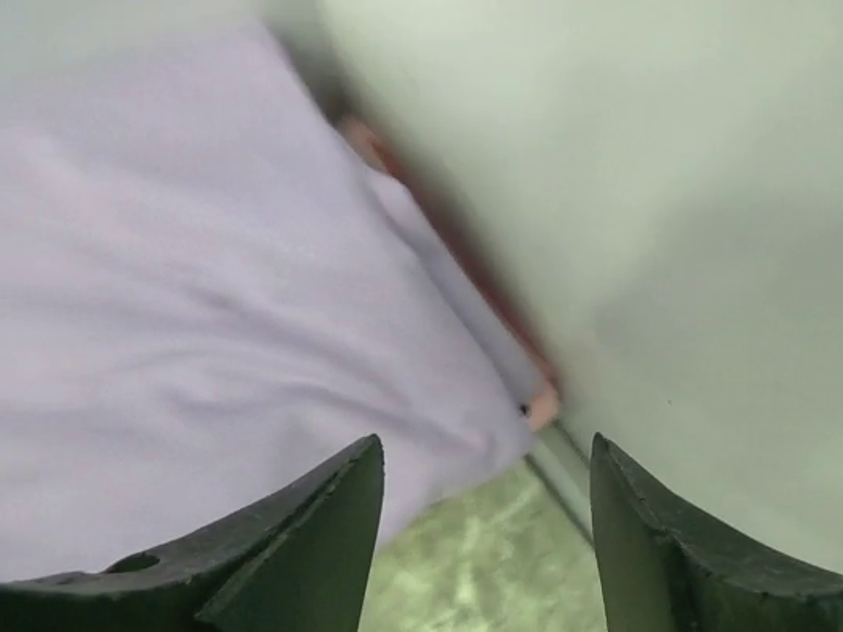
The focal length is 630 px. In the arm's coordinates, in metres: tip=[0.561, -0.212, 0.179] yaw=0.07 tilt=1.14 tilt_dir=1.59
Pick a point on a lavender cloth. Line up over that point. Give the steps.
Lavender cloth: at (213, 310)
Going straight down, the gripper lands at: (467, 493)
Error right in the picture ≈ -0.106 m
Error up in the picture ≈ 0.072 m
Picture right, in the arm's axes = (cos(yaw), sin(yaw)) = (cos(0.07), sin(0.07)) = (0.998, 0.070)
Picture up, in the arm's axes = (-sin(yaw), cos(yaw)) = (-0.070, 0.998)
Move = error right × picture right + error up × picture up = -0.106 × (0.998, 0.070) + 0.072 × (-0.070, 0.998) = (-0.111, 0.064) m
Goal = tip + move = (0.561, -0.212) + (-0.111, 0.064) = (0.450, -0.148) m
Distance to move = √((-0.111)² + 0.064²) = 0.128 m
Already lined up (within 0.02 m)? 0.128 ≥ 0.02, so no
